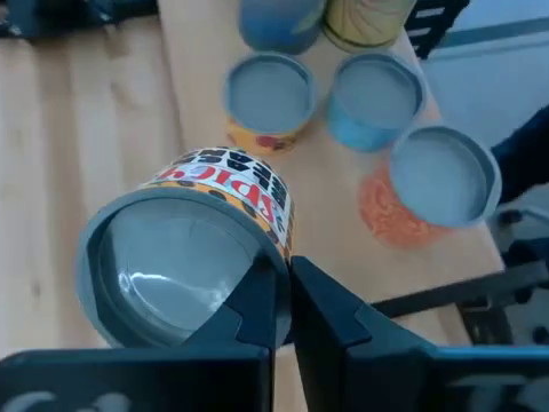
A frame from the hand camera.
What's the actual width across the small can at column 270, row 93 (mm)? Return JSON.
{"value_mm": 61}
